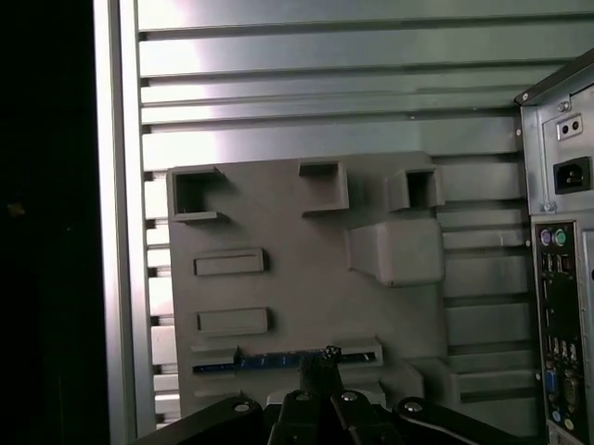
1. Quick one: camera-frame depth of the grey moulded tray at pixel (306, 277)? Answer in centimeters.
29 centimeters
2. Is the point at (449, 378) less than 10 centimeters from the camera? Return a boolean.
false
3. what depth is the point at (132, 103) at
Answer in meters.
0.30 meters
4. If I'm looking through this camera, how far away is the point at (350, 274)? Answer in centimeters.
30 centimeters
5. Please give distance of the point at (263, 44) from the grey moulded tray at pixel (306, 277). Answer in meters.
0.20 meters
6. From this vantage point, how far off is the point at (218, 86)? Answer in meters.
0.31 meters
